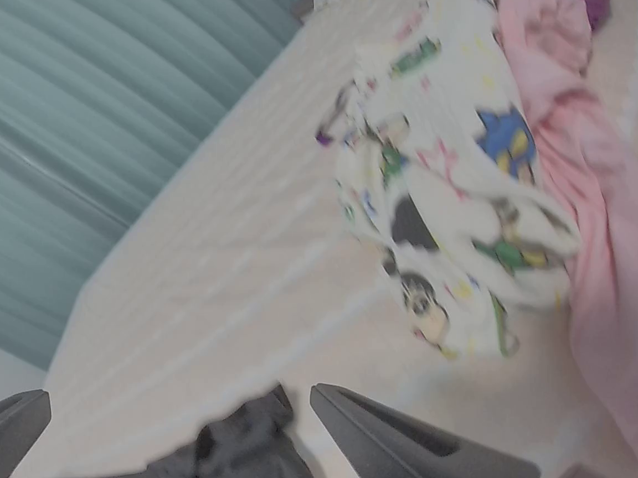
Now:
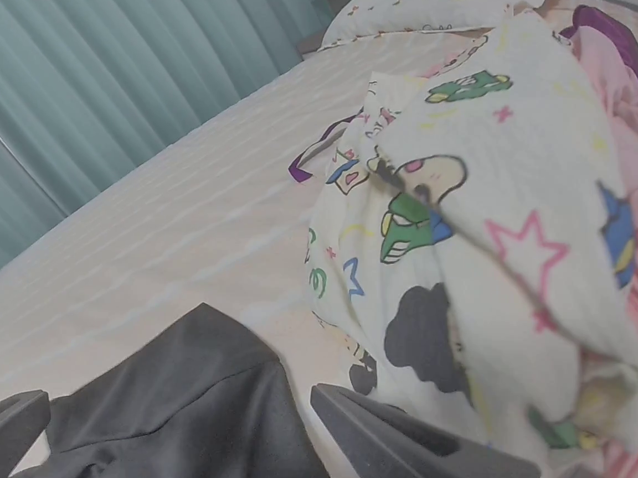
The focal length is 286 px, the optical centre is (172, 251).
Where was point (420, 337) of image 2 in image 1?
[408, 228]
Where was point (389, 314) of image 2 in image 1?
[391, 219]
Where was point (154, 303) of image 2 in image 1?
[239, 267]
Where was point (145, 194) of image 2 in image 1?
[200, 188]
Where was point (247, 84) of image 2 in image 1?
[257, 63]
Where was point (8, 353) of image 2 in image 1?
[121, 346]
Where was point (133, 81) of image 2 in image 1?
[153, 90]
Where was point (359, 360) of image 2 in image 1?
[385, 254]
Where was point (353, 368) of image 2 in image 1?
[384, 261]
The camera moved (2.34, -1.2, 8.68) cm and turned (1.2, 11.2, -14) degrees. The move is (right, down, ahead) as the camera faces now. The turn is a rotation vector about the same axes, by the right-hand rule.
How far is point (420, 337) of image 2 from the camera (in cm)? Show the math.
In image 1: (408, 228)
Lens distortion: too large to triangulate
Depth by eye: about 7.6 cm
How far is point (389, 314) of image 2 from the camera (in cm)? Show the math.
In image 1: (391, 219)
Lens distortion: too large to triangulate
Depth by eye: about 9.3 cm
